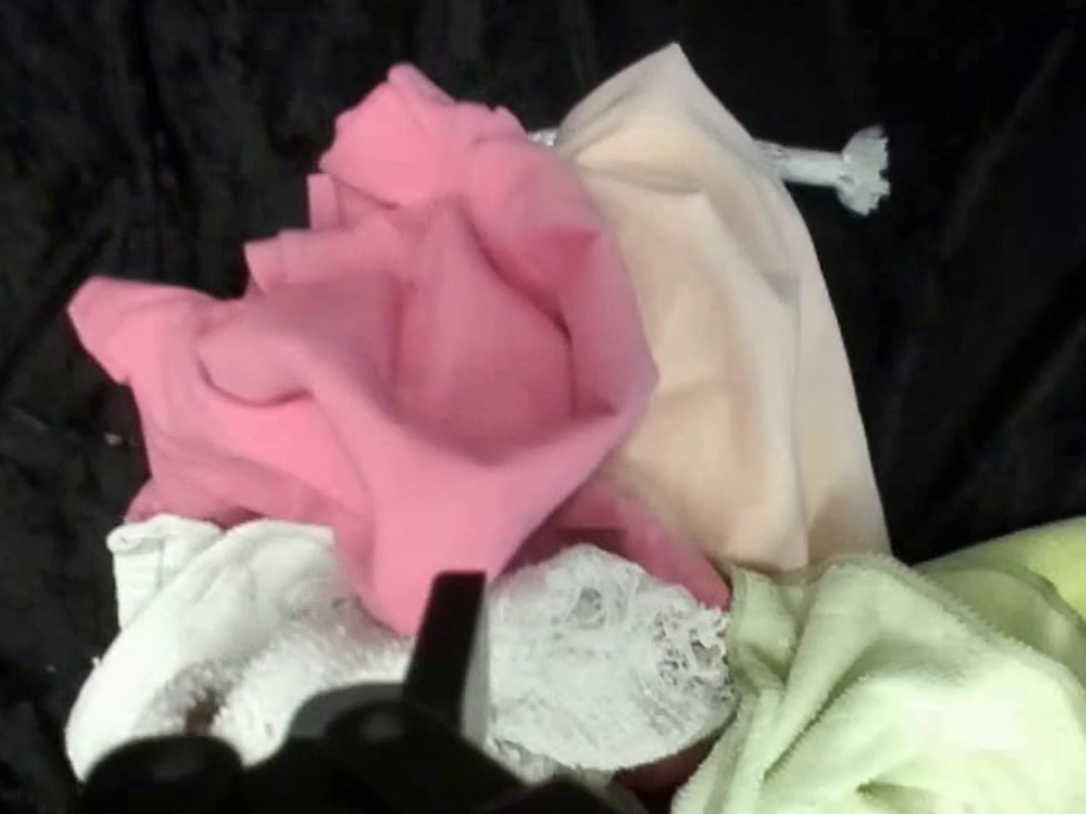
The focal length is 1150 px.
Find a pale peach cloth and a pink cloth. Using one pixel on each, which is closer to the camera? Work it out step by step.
Pale peach cloth: at (741, 461), depth ~ 32.7 cm
Pink cloth: at (400, 399), depth ~ 26.5 cm
Depths: 26.5 < 32.7
Closer: pink cloth
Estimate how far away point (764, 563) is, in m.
0.347
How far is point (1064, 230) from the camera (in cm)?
39.4
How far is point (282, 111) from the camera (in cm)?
37.3
